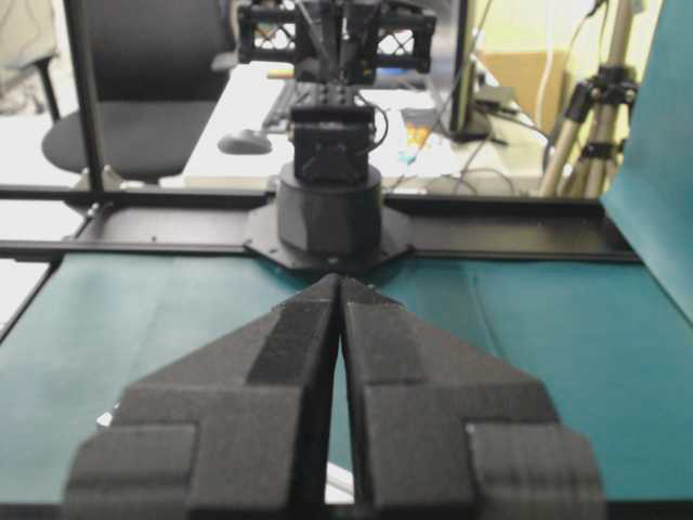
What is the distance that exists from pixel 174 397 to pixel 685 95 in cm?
77.6

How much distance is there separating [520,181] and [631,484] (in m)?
0.699

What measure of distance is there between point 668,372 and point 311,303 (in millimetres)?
607

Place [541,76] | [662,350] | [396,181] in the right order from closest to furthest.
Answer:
[662,350] → [396,181] → [541,76]

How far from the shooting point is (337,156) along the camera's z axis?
0.762m

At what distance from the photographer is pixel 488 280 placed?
0.786 metres

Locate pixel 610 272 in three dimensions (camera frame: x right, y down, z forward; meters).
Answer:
(0.308, 0.002, 0.810)

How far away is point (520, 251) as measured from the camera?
0.834 metres

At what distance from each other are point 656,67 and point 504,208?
0.247 meters

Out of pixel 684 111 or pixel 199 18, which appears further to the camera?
pixel 199 18

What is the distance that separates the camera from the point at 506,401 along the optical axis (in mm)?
83

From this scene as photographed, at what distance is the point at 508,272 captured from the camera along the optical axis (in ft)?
2.633

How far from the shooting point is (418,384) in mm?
90

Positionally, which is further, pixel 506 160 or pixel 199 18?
pixel 199 18

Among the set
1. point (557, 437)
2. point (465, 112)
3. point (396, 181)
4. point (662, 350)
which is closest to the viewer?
point (557, 437)

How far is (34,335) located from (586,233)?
2.137ft

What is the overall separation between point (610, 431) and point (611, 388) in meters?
0.059

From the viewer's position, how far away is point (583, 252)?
32.88 inches

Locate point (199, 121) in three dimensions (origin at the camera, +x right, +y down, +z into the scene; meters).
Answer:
(-0.382, -0.397, 1.886)

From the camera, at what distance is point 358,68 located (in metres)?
0.704

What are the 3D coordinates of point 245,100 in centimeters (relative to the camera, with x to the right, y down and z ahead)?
(-20.3, -35.6, 147.3)

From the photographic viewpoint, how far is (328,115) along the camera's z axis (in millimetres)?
755

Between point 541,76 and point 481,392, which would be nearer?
point 481,392
